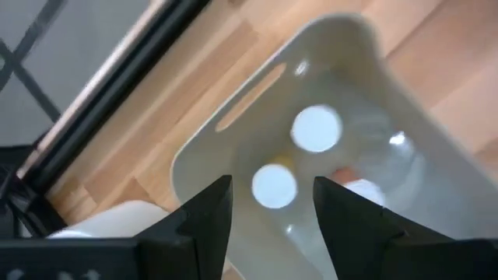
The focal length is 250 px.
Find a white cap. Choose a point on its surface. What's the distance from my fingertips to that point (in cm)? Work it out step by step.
Where the fingertips would meet: pixel (274, 186), depth ≈ 11.0 cm
White cap: pixel (274, 180), depth ≈ 15.5 cm
Ahead = object depth - fingertip depth = 15.5 - 11.0 = 4.5 cm
Right of the fingertips ≈ 0.4 cm
Down from the fingertips ≈ 0.4 cm
Straight-line distance = √(ahead² + right² + down²) = √(4.5² + 0.4² + 0.4²) = 4.5 cm
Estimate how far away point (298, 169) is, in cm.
21.4
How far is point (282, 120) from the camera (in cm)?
21.2
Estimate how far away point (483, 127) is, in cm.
18.3
